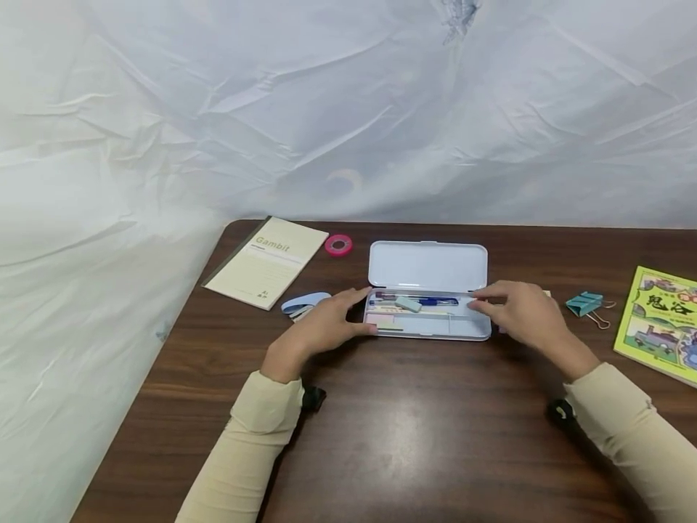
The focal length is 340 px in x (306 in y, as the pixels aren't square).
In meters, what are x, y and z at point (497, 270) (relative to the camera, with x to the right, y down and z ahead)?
(0.267, 0.018, 0.575)

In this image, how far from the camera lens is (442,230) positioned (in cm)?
70.3

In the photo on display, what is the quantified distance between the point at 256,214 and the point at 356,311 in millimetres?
335

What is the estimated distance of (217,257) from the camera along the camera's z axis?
2.240ft

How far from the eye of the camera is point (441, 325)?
51.9 cm

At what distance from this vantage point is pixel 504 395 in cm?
44.6

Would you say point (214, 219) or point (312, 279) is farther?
point (214, 219)

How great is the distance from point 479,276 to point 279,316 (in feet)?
1.135

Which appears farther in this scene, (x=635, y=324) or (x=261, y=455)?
(x=635, y=324)

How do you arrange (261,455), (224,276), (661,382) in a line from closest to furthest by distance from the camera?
(261,455) < (661,382) < (224,276)

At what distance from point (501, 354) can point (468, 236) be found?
0.923 feet

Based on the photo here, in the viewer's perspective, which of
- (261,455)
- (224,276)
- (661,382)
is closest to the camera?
(261,455)

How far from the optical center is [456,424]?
0.438 meters

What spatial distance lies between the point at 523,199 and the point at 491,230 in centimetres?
10.2

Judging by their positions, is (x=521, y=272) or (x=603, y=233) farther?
(x=603, y=233)

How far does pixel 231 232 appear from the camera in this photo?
725 millimetres

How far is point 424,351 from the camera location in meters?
0.516

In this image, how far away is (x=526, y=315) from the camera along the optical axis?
1.322ft

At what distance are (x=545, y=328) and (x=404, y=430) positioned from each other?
0.237m

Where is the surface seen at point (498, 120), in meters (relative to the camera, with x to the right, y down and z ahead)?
(0.213, -0.223, 0.455)

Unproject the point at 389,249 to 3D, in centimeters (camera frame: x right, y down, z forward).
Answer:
(7.2, -2.3, 57.5)

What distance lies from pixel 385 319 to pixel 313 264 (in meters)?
0.190

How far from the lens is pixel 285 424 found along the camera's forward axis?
40.4 cm
